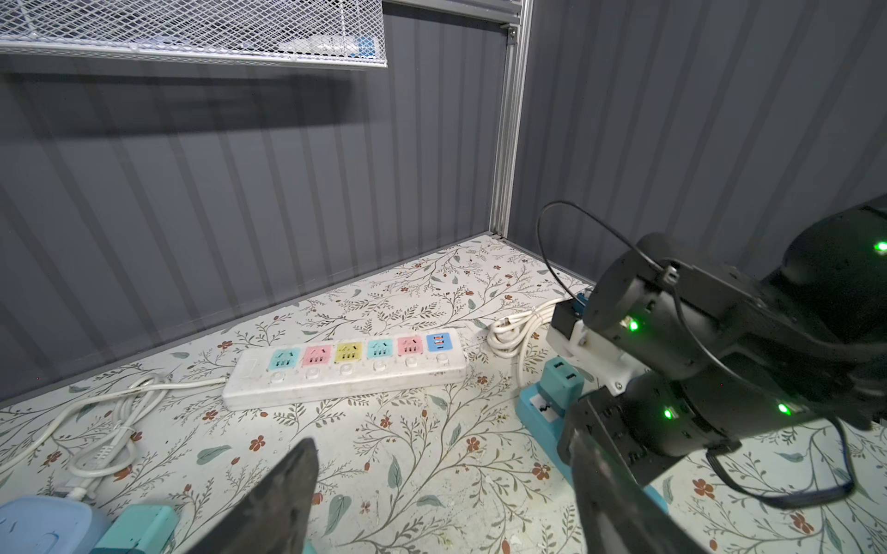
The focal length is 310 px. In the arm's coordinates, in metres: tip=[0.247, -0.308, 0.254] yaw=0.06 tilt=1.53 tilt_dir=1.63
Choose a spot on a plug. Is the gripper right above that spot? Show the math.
Plug: pixel (561, 379)
Spot straight below the gripper: below the image
Error right in the image: about 0.129 m
Error up in the image: about 0.182 m
Image right, in the arm's axes = (cos(yaw), sin(yaw)) = (cos(0.06), sin(0.06)) = (0.998, 0.060)
Image up, in the arm's axes = (-sin(yaw), cos(yaw)) = (-0.060, 0.998)
Move = error right * image right + error up * image up = 0.129 * (0.998, 0.060) + 0.182 * (-0.060, 0.998) = (0.118, 0.189) m
New position = tip + move = (0.247, -0.308) + (0.118, 0.189) = (0.365, -0.119) m
Distance to move = sqrt(0.118^2 + 0.189^2) = 0.223 m
Lined up (within 0.02 m)? 0.223 >= 0.02, so no
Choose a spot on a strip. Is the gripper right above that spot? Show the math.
Strip: pixel (345, 370)
Spot straight below the gripper: below the image
Error right in the image: about -0.121 m
Error up in the image: about 0.241 m
Image right, in the arm's axes = (cos(yaw), sin(yaw)) = (cos(0.06), sin(0.06)) = (0.998, 0.060)
Image up, in the arm's axes = (-sin(yaw), cos(yaw)) = (-0.060, 0.998)
Move = error right * image right + error up * image up = -0.121 * (0.998, 0.060) + 0.241 * (-0.060, 0.998) = (-0.135, 0.233) m
New position = tip + move = (0.247, -0.308) + (-0.135, 0.233) = (0.112, -0.075) m
Distance to move = sqrt((-0.135)^2 + 0.233^2) = 0.269 m
Lined up (within 0.02 m)? 0.269 >= 0.02, so no
